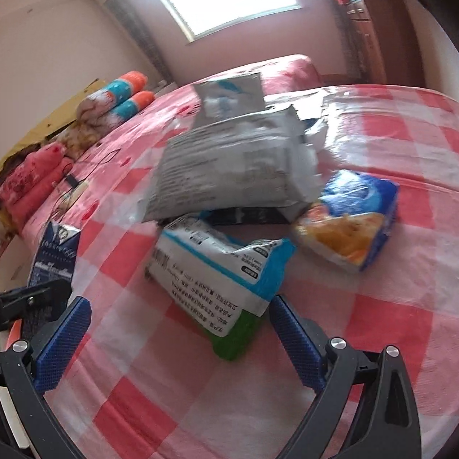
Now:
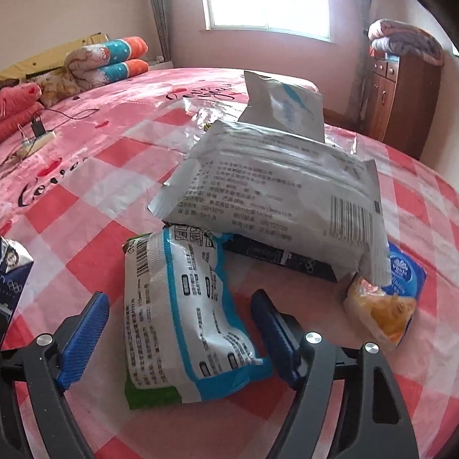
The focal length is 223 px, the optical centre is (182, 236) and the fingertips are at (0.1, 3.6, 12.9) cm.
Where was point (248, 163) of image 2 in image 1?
[181, 162]
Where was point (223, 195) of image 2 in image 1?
[168, 190]
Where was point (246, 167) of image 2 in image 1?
[180, 165]
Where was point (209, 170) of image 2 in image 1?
[160, 178]
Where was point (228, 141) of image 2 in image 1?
[170, 153]
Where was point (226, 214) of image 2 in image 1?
[171, 201]
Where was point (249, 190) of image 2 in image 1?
[183, 179]
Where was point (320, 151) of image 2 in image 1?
[236, 124]
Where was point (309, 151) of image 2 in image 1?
[226, 129]
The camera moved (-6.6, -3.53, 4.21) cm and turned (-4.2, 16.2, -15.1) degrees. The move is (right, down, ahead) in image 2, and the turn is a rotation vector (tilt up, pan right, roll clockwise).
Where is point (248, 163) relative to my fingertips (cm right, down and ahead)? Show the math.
Same point in image 1: (181, 162)
Lens distortion: small
Without the rotation = (181, 162) rotated by (4.2, -16.2, 15.1) degrees = (139, 135)
Disparity in x = 139 − 248 = -109 px
Pixels from centre = 139 − 182 = -43 px
Depth = (focal length × move right − pixels from centre × move ahead) ÷ disparity = (223 × (-6.6) − (-43) × 4.21) ÷ (-109) = (-1471.8 − (-181.03)) ÷ (-109) = -1290.77 ÷ (-109) = 11.8 cm
Right of the camera ≈ 3.7 cm
Down from the camera ≈ -4.1 cm
Offset = (right, down, depth) − fingertips = (3.7, -4.1, 11.8) − (0.1, 3.6, 12.9) = (3.6, -7.7, -1.1) cm
Between the fingers? no
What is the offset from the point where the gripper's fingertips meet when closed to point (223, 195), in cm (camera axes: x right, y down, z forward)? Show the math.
Same point in image 1: (168, 190)
Lens distortion: small
Without the rotation = (168, 190) rotated by (4.2, -16.2, 15.1) degrees = (118, 159)
Disparity in x = 118 − 223 = -105 px
Pixels from centre = 118 − 182 = -64 px
Depth = (focal length × move right − pixels from centre × move ahead) ÷ disparity = (223 × (-6.6) − (-64) × 4.21) ÷ (-105) = (-1471.8 − (-269.44)) ÷ (-105) = -1202.36 ÷ (-105) = 11.5 cm
Right of the camera = (x − centre x) × depth ÷ focal length = (223 − 182) × 11.5 ÷ 223 = 2.1 cm
Down from the camera = (y − centre y) × depth ÷ focal length = (195 − 236) × 11.5 ÷ 223 = -2.1 cm
Offset = (right, down, depth) − fingertips = (2.1, -2.1, 11.5) − (0.1, 3.6, 12.9) = (2.0, -5.7, -1.4) cm
Between the fingers? no
